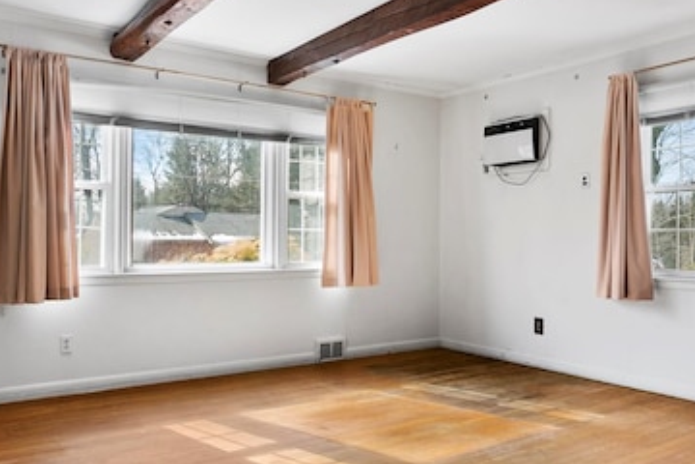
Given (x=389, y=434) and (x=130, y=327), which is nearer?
(x=389, y=434)

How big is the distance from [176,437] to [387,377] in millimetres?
1889

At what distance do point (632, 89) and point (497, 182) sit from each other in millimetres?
1440

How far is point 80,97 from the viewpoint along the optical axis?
14.2 feet

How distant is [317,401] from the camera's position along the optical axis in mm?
4145

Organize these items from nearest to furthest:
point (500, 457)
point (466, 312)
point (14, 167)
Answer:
1. point (500, 457)
2. point (14, 167)
3. point (466, 312)

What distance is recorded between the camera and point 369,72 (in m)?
5.39

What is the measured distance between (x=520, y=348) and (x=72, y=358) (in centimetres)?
351

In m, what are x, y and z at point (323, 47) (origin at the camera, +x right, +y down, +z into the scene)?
(-0.17, -1.29, 4.44)

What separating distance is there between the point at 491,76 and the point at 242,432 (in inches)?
143

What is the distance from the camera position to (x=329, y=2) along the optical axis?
3.78 metres

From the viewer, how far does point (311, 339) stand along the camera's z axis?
17.5 feet

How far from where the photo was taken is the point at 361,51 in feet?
13.6

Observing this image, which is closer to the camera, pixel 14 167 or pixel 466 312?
pixel 14 167

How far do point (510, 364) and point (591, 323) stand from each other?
815 millimetres

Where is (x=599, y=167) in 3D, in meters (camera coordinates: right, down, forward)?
(1.89, -0.49, 4.78)

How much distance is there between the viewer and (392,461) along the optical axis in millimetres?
3068

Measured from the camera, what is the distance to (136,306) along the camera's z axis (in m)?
4.50

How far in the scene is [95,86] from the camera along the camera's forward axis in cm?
433

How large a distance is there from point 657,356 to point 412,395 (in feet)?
5.68

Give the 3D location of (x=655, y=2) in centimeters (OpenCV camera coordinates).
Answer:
(182, -135, 375)

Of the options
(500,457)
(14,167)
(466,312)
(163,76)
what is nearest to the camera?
(500,457)
